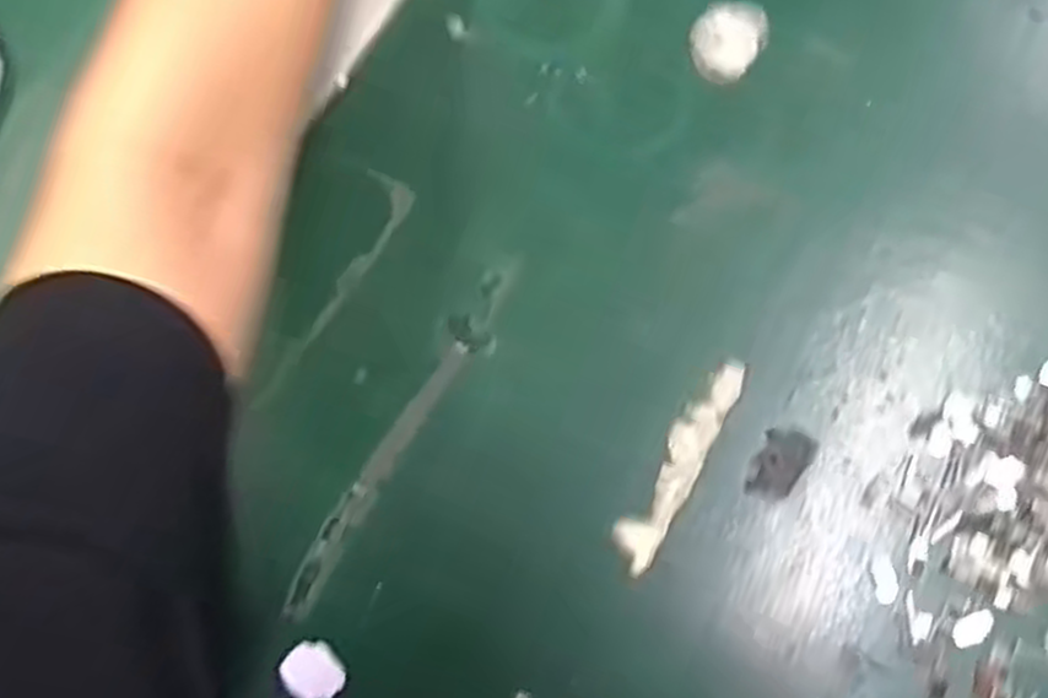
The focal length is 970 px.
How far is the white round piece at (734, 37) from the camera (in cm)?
39.4
